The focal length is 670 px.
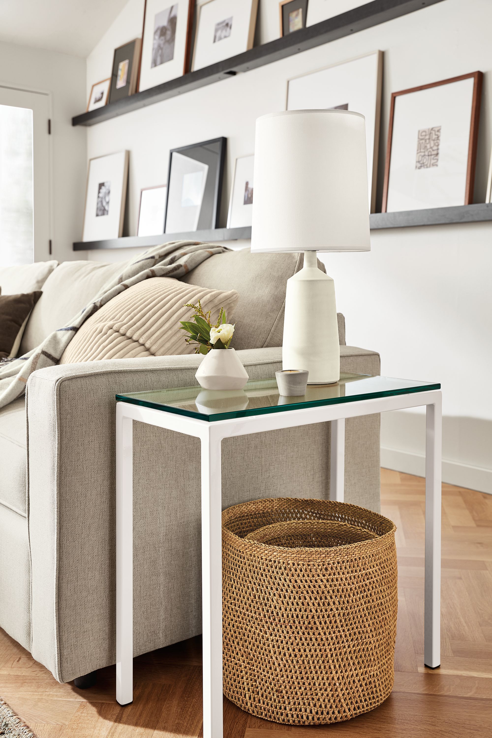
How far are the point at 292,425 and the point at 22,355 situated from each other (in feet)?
5.73

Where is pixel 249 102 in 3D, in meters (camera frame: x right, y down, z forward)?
(0.02, -1.48, 3.71)

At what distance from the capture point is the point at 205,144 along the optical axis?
398cm

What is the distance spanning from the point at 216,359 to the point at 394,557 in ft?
1.69

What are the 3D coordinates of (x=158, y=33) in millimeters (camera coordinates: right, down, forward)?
(-568, -2168, 4324)

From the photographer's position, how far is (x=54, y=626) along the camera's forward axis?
1.21m

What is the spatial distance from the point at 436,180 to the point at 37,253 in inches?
129

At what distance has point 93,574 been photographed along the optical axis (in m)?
1.25

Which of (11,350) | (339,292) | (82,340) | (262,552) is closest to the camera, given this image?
(262,552)

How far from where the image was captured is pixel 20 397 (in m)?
1.75

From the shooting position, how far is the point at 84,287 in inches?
97.7

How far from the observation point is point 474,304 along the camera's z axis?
269 cm

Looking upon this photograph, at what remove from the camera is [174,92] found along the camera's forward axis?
4133mm

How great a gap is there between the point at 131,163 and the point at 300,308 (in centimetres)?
366

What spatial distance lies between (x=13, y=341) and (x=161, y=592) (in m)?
1.62

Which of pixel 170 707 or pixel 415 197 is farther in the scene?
pixel 415 197

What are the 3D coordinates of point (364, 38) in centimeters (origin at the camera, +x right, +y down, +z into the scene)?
(54, -151, 306)

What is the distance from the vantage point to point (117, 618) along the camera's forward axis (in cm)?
126

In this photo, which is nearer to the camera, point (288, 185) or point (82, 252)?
point (288, 185)

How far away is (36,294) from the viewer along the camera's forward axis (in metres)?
2.75

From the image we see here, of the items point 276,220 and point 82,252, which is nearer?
point 276,220

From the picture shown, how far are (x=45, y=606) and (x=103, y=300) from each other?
0.92m

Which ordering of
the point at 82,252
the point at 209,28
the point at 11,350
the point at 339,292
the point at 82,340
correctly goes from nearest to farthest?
the point at 82,340 → the point at 11,350 → the point at 339,292 → the point at 209,28 → the point at 82,252
